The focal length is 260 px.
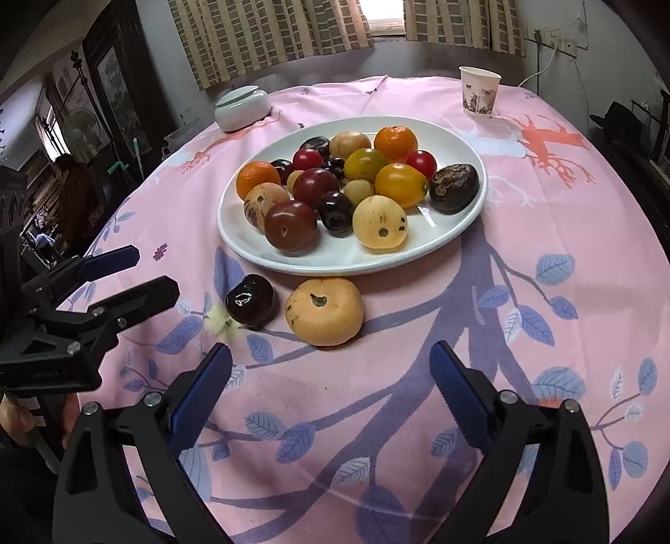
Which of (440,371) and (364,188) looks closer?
(440,371)

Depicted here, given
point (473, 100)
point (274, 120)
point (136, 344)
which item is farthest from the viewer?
point (274, 120)

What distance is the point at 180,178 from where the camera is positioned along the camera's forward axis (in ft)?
1.301

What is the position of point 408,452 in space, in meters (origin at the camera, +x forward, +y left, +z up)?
(0.106, -0.041, -0.094)

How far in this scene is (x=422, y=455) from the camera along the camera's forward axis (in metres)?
0.103

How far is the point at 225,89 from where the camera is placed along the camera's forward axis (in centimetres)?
105.7

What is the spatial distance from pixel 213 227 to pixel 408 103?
15.96 inches

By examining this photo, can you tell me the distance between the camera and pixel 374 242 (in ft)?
0.565

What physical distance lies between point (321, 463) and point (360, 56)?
125.6cm

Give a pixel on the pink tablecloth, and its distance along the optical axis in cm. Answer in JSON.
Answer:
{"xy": [418, 356], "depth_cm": 14.0}

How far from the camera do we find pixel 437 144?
0.239 meters

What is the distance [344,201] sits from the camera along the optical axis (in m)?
0.185

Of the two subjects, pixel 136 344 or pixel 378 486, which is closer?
pixel 378 486

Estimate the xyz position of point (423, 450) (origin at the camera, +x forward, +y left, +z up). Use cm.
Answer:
(10.6, -4.8, -9.3)

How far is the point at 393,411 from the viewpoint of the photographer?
123 millimetres

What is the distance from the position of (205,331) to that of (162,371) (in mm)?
54

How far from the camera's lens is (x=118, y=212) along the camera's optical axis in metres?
0.375

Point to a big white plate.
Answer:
(468, 209)

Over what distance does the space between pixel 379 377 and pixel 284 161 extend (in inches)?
9.20
